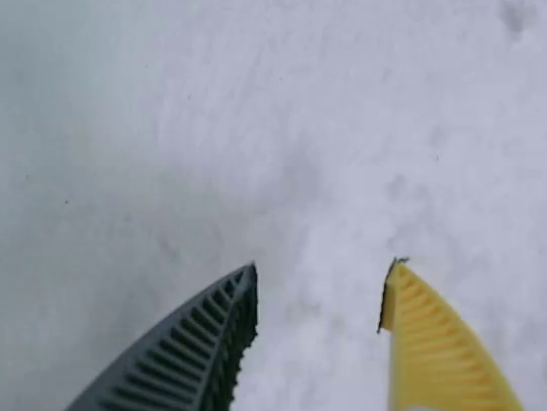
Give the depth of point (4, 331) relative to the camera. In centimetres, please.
15.9
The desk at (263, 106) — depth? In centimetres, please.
17.7
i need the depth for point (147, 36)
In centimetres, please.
18.5
